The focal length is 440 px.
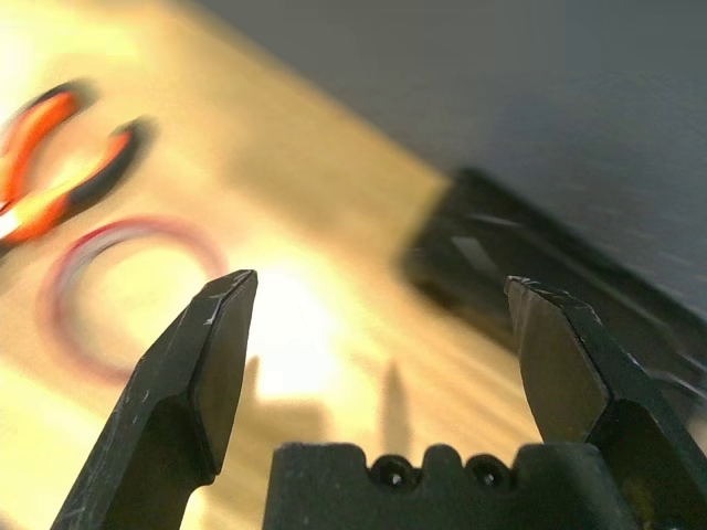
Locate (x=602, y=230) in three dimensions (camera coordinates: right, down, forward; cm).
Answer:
(15.1, -1.9, 25.8)

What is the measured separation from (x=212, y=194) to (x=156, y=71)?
0.094 metres

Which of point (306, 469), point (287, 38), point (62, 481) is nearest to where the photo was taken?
point (306, 469)

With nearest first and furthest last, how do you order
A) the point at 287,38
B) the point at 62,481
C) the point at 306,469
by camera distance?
1. the point at 306,469
2. the point at 62,481
3. the point at 287,38

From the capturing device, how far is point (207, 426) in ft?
0.288

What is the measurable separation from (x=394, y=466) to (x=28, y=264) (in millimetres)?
255

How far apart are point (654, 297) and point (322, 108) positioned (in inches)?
9.55

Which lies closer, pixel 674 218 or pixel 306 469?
pixel 306 469

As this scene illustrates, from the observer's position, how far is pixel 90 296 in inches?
9.43

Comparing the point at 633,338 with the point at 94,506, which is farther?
the point at 633,338

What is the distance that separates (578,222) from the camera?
26.3 centimetres

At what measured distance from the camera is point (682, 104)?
179mm

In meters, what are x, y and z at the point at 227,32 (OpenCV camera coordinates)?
(-0.082, -0.158, 0.299)

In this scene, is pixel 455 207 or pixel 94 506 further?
pixel 455 207

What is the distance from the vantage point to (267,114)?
28.8cm

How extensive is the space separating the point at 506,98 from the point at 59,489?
29.5 cm

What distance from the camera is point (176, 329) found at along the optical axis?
96 millimetres

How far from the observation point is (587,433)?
82 mm

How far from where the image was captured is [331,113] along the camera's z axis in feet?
0.976

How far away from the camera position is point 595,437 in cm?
8.1

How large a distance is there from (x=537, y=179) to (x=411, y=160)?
0.274 feet

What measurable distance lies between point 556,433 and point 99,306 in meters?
0.232

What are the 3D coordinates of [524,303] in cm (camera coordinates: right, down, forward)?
(4.8, 1.1, 11.8)
